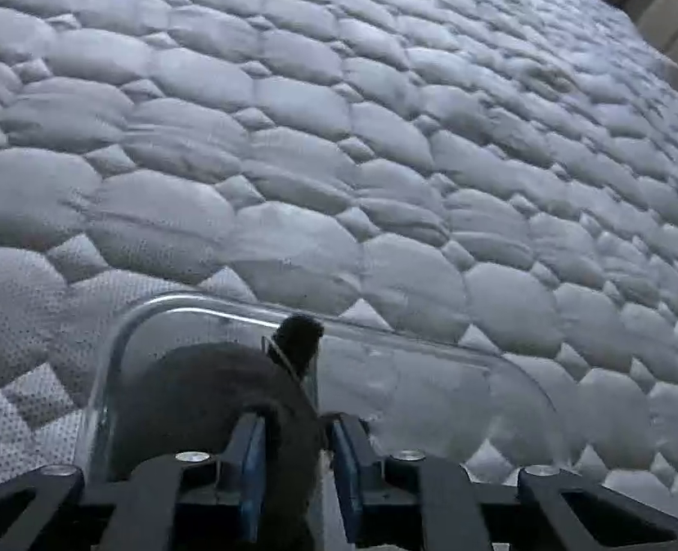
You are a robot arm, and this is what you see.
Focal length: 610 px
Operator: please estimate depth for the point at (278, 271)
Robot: The point at (278, 271) sits about 303 mm away.
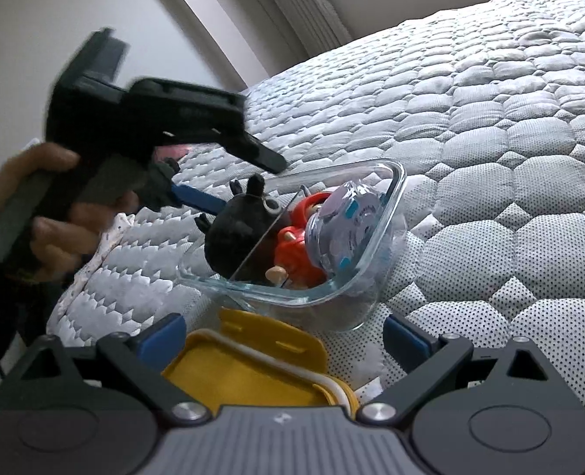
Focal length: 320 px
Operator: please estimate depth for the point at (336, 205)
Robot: The point at (336, 205) sits about 207 mm away.
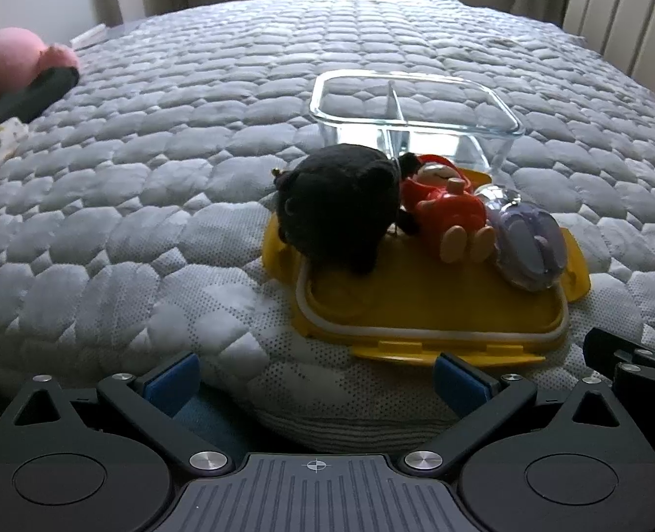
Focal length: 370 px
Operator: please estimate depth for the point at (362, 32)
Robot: The point at (362, 32) sits about 649 mm away.
